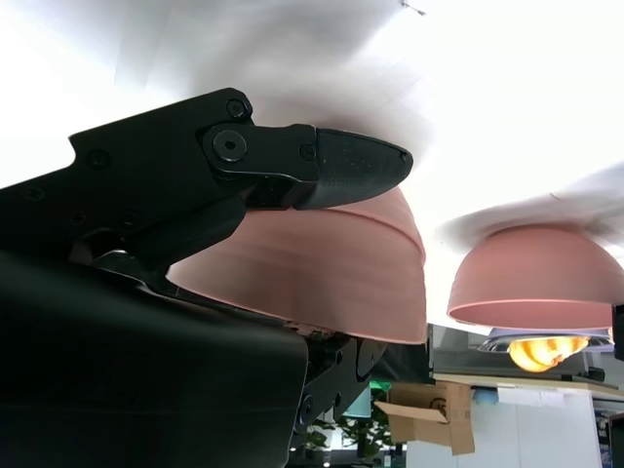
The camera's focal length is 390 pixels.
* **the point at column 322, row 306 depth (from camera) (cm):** 13
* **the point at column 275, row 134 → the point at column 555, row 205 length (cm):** 19
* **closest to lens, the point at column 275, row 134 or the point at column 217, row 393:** point at column 217, row 393
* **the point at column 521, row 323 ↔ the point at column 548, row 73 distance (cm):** 23
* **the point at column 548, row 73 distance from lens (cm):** 13
